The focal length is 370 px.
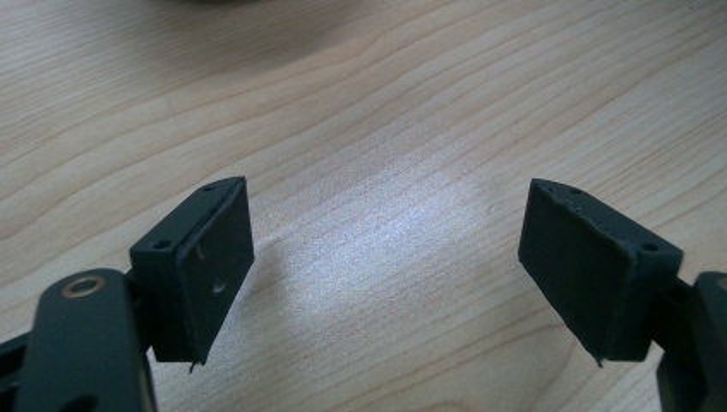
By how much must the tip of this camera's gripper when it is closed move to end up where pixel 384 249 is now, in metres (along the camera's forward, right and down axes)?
(0.005, -0.003, 0.012)

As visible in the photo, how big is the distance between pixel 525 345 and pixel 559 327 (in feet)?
0.040

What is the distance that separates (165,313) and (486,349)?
0.271 ft

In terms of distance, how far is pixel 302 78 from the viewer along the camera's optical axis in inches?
5.67

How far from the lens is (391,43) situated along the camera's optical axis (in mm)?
152

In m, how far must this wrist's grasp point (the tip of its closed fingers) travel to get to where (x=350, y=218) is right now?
0.017

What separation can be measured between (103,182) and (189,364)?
0.068 meters

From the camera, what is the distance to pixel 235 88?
0.463 feet

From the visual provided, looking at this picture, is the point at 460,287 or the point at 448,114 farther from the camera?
the point at 448,114

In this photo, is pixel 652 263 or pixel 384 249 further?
pixel 384 249

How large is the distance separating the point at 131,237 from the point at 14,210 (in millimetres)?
41

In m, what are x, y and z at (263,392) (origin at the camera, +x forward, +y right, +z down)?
(0.099, -0.027, 0.050)

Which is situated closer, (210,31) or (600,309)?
(600,309)

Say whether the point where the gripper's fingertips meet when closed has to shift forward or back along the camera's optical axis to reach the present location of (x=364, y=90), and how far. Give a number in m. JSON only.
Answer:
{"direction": "forward", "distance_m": 0.031}

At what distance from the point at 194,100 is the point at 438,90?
9.2 centimetres

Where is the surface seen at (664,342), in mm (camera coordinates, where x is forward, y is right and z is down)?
(66, 53, 24)

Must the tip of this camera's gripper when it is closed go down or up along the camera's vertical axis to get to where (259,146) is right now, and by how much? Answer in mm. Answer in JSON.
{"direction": "up", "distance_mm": 23}

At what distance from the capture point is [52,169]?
126 millimetres

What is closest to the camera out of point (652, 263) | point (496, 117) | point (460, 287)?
point (652, 263)

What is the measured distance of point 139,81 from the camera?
0.142 metres

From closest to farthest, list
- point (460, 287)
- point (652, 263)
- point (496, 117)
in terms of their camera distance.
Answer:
point (652, 263)
point (460, 287)
point (496, 117)

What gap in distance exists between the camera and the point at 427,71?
0.146 m

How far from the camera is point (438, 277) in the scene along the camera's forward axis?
0.371ft

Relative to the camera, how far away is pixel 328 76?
5.69 inches

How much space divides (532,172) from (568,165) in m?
0.014

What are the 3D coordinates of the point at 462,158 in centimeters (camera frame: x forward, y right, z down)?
(13.0, 3.4, -1.7)

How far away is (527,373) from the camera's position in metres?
0.102
